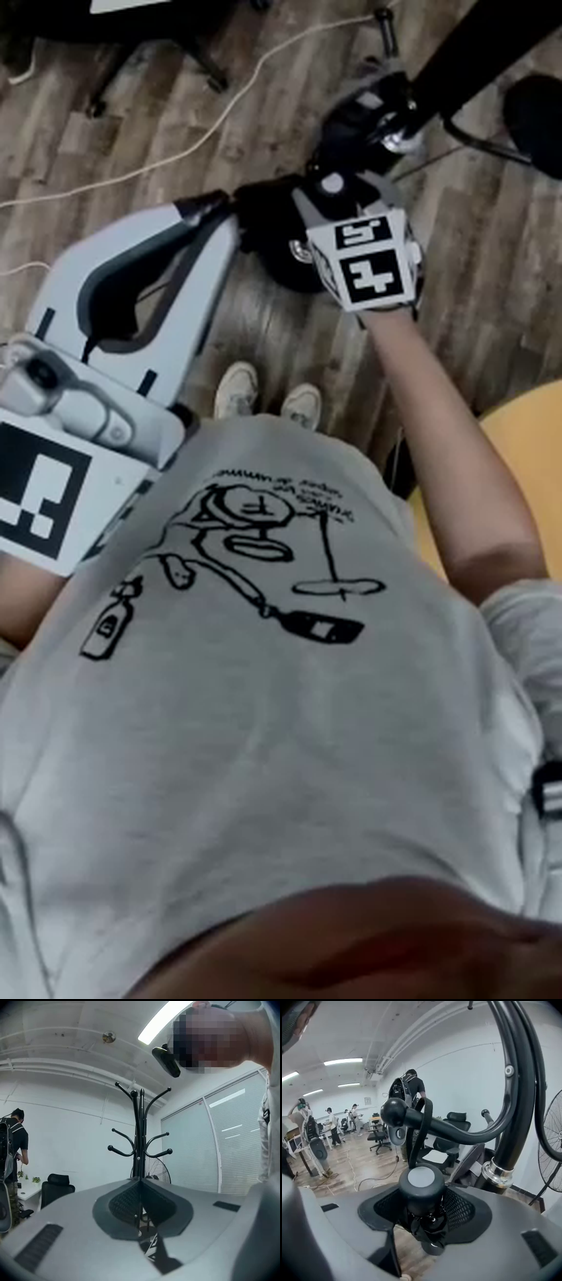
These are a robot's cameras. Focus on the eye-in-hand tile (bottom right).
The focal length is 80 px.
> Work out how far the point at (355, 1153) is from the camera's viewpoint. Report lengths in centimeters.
Roughly 209.6 cm
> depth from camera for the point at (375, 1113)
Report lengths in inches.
Roughly 212.1 in
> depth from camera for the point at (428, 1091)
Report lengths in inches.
Roughly 68.3 in
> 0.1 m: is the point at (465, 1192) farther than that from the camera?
No
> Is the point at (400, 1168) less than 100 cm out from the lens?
No
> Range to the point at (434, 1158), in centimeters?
Roughly 107.4 cm
